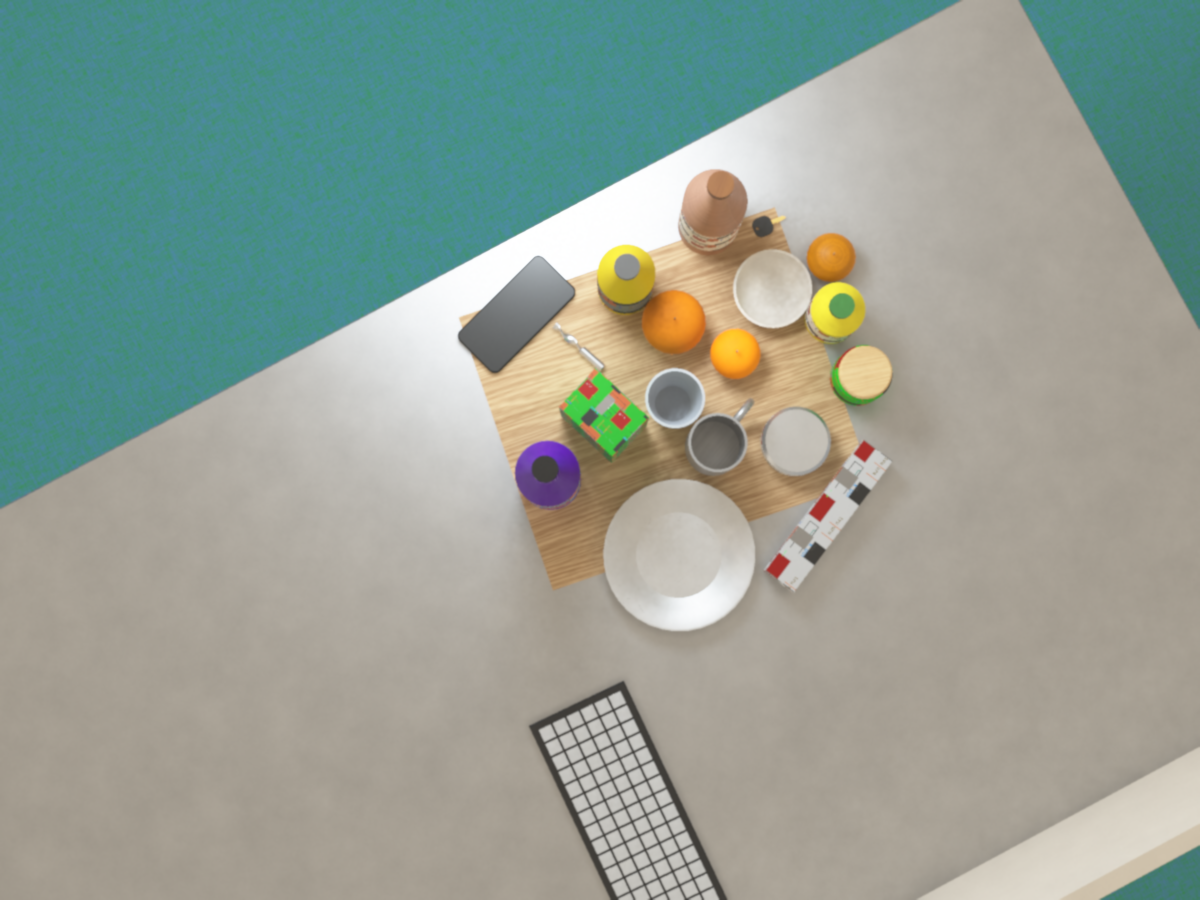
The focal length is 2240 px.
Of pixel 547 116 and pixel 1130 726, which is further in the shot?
pixel 547 116

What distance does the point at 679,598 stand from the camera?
9.117ft

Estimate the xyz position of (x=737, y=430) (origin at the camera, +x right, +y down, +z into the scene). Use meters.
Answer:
(0.168, -0.024, 2.739)

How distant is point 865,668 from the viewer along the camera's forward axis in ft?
9.118

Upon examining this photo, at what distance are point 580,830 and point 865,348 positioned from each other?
0.685 meters

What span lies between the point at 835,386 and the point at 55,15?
1583 millimetres

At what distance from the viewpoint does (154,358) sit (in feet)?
11.774

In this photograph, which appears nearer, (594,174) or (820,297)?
(820,297)

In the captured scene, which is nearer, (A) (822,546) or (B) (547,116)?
(A) (822,546)

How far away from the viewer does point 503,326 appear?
2.793 m

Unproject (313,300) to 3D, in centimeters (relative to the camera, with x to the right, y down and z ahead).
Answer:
(-45.9, -24.0, 359.4)

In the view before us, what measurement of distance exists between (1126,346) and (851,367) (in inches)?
14.54

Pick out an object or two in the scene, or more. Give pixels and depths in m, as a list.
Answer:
- keyboard [624, 801]: 2.754 m
- plate [679, 555]: 2.782 m

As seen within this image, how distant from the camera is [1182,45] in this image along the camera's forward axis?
361.5 centimetres

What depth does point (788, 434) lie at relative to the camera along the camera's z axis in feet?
9.051

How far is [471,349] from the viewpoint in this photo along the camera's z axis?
279.1 cm

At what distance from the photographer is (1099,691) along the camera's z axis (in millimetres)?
2778

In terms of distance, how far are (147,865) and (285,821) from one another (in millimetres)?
178
